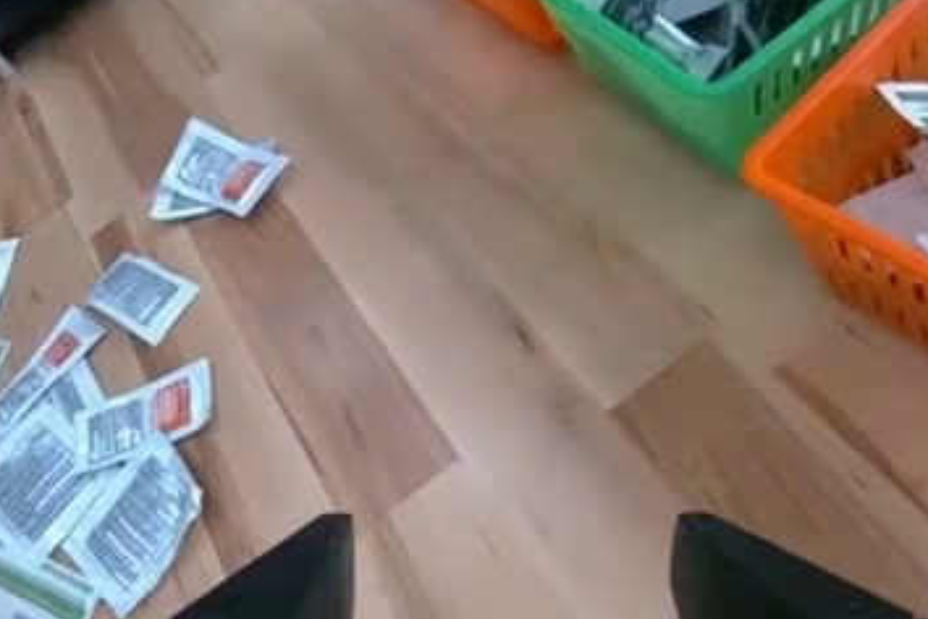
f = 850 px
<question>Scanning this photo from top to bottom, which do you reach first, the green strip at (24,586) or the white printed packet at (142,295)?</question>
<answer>the white printed packet</answer>
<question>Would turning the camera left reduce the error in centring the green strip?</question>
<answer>yes</answer>
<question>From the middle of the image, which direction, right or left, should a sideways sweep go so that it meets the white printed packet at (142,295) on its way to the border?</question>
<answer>left</answer>
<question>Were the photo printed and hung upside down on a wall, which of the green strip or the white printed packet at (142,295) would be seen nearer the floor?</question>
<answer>the white printed packet</answer>
